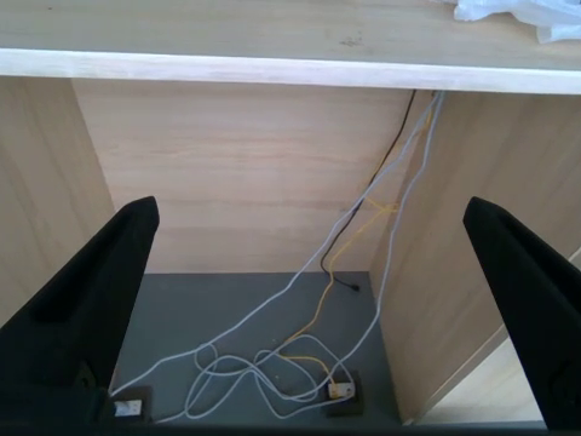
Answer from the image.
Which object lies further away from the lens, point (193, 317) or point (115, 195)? Looks like point (193, 317).
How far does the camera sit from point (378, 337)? The depth is 1185 millimeters.
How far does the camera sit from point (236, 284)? That's 1270 millimeters.
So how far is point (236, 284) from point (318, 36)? About 1050 millimeters, straight-line.
